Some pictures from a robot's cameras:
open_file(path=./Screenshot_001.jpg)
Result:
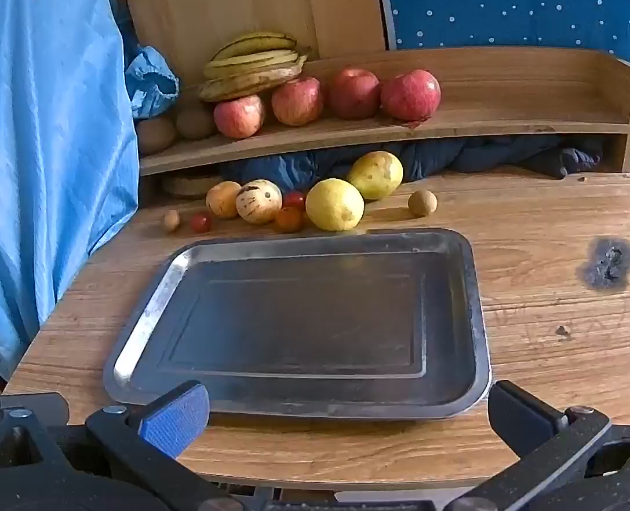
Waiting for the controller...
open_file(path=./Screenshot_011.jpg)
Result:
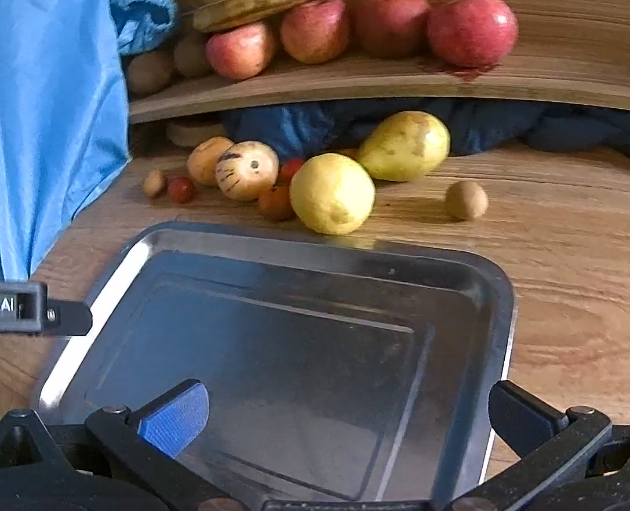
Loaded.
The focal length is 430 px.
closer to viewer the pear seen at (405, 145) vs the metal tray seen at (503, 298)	metal tray
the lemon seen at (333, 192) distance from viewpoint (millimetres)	269
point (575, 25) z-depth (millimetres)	285
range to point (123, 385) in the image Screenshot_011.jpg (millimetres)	267
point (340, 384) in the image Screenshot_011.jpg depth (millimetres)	227
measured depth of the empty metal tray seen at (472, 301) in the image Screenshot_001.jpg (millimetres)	317
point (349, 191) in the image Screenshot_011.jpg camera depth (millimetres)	270
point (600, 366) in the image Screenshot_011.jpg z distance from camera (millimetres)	184
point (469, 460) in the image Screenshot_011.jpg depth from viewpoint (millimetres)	167
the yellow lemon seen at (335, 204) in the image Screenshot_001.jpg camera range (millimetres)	409
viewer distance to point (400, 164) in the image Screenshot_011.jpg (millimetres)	294
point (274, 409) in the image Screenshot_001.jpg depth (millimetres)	275
